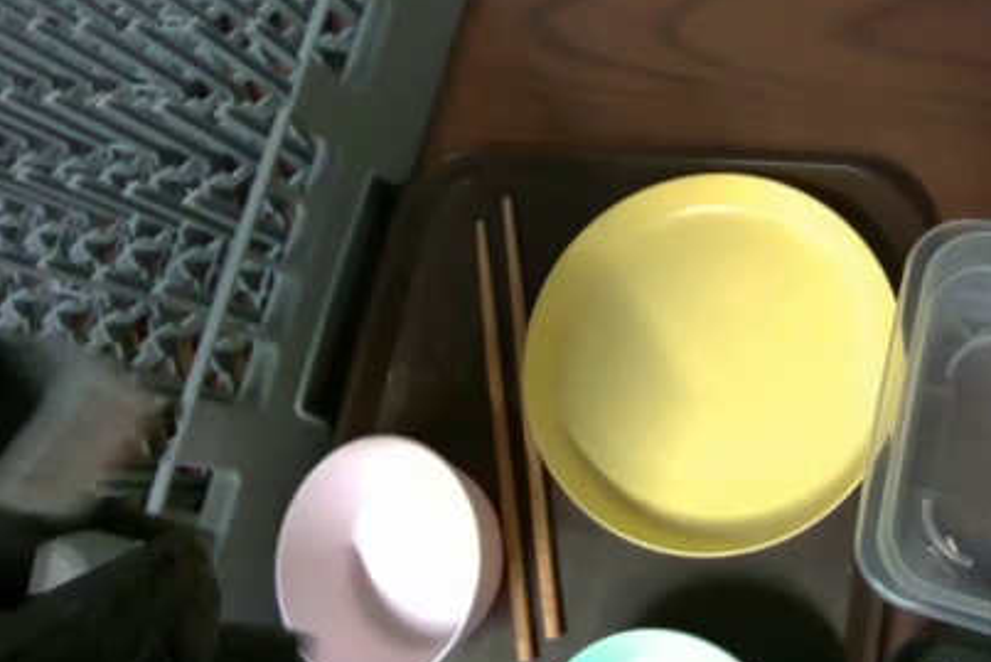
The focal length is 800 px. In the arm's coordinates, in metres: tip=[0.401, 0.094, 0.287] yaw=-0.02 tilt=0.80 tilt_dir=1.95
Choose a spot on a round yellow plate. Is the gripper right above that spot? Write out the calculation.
Round yellow plate: pixel (709, 338)
Spot straight below the gripper: (846, 569)
Error right in the picture ≈ -0.057 m
Error up in the picture ≈ 0.110 m
Picture right, in the arm's axes = (cos(yaw), sin(yaw)) = (cos(-0.02), sin(-0.02)) = (1.000, -0.020)
Picture up, in the arm's axes = (-sin(yaw), cos(yaw)) = (0.020, 1.000)
Move = error right × picture right + error up × picture up = -0.057 × (1.000, -0.020) + 0.110 × (0.020, 1.000) = (-0.055, 0.111) m
Target = tip + move = (0.401, 0.094) + (-0.055, 0.111) = (0.346, 0.205) m
Distance to move = √((-0.055)² + 0.111²) = 0.124 m
Lined up (within 0.02 m)? 0.124 ≥ 0.02, so no
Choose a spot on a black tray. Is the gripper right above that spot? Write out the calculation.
Black tray: pixel (763, 599)
Spot straight below the gripper: (846, 569)
Error right in the picture ≈ -0.038 m
Error up in the picture ≈ -0.014 m
Picture right, in the arm's axes = (cos(yaw), sin(yaw)) = (cos(-0.02), sin(-0.02)) = (1.000, -0.020)
Picture up, in the arm's axes = (-sin(yaw), cos(yaw)) = (0.020, 1.000)
Move = error right × picture right + error up × picture up = -0.038 × (1.000, -0.020) + (-0.014) × (0.020, 1.000) = (-0.038, -0.013) m
Target = tip + move = (0.401, 0.094) + (-0.038, -0.013) = (0.363, 0.081) m
Distance to move = √((-0.038)² + (-0.013)²) = 0.040 m
Lined up (within 0.02 m)? 0.040 ≥ 0.02, so no
